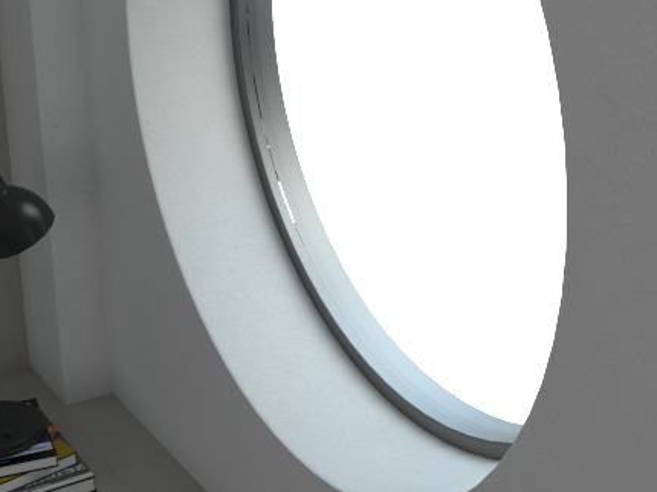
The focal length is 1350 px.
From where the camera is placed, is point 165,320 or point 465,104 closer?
point 165,320

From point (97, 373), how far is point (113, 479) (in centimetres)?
41

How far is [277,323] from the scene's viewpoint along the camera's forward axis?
3.01 metres

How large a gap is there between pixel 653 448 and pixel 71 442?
6.27ft

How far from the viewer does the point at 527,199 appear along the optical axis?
65.8 ft

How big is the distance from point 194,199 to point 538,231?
56.0ft

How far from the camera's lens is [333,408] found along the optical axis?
2.85m

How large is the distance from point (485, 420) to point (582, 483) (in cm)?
1644

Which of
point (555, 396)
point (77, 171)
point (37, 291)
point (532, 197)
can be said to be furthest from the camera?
point (532, 197)

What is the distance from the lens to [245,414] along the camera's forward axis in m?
2.88

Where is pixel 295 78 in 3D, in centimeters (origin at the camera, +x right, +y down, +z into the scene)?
(-48, -247, 1992)

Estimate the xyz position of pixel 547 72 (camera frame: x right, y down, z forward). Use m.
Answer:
(3.41, -2.70, 21.13)

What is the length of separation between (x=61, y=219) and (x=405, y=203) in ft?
54.2

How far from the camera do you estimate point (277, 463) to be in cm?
279

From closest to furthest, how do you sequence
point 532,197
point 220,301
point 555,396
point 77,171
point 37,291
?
point 555,396 < point 220,301 < point 77,171 < point 37,291 < point 532,197

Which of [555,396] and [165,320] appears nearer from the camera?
[555,396]

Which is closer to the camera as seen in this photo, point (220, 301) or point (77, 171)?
point (220, 301)

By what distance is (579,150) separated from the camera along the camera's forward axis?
1.77 m

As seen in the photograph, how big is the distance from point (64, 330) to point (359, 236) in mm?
15979

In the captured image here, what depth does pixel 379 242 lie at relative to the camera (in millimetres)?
19425

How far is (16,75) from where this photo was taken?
11.0ft

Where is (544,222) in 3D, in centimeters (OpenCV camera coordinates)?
(312, -36, 1989)

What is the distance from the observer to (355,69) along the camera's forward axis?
2026 centimetres
